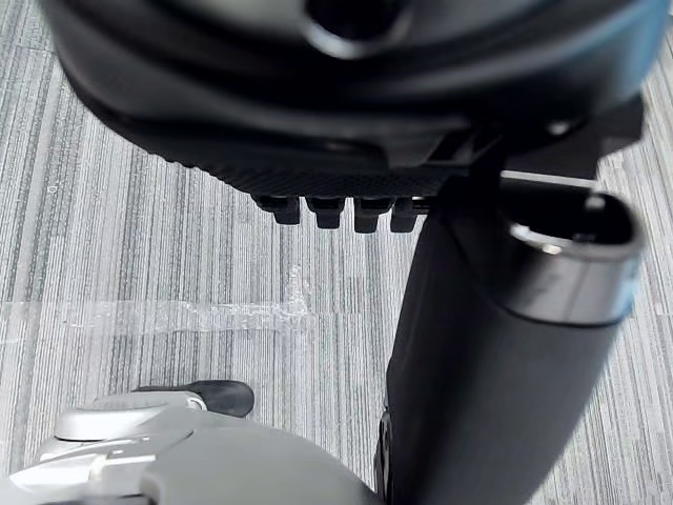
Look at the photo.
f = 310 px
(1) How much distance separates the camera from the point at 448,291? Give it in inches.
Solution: 1.7 inches
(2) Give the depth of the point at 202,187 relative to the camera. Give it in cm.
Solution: 61.8 centimetres
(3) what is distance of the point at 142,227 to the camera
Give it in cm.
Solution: 57.2 centimetres
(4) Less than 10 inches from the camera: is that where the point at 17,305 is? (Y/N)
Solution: N
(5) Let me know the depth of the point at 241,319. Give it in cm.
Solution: 59.1 centimetres
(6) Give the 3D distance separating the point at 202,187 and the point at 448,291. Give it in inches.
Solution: 26.4 inches
